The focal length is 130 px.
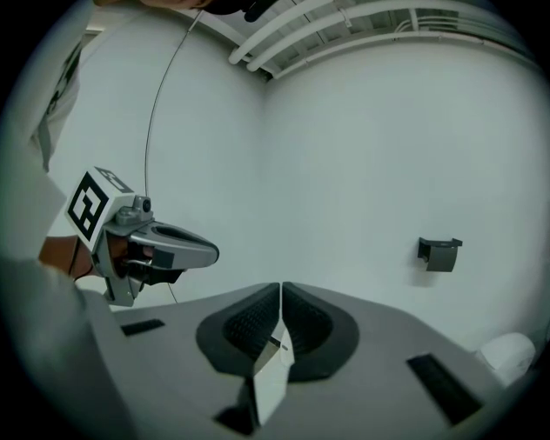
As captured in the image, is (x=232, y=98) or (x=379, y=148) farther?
(x=232, y=98)

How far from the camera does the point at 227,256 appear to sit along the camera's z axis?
0.865 meters

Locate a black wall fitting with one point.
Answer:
(439,254)

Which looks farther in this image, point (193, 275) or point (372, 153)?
point (193, 275)

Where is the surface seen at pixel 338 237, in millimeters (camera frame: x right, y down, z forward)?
(351, 99, 674)

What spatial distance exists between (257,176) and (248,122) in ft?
1.596

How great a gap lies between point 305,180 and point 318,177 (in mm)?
96

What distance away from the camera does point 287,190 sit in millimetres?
897

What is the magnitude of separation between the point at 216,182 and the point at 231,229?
333 mm

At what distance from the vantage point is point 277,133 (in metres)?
0.961

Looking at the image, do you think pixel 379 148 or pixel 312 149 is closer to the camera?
pixel 379 148

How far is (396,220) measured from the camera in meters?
0.485

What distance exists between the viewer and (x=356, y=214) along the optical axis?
615 mm

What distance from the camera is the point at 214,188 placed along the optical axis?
2.569 feet

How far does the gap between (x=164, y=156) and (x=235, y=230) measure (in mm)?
629

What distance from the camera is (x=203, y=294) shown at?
71.3cm

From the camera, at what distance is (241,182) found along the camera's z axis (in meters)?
0.940

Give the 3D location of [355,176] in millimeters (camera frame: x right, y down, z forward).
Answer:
(426, -233, 609)
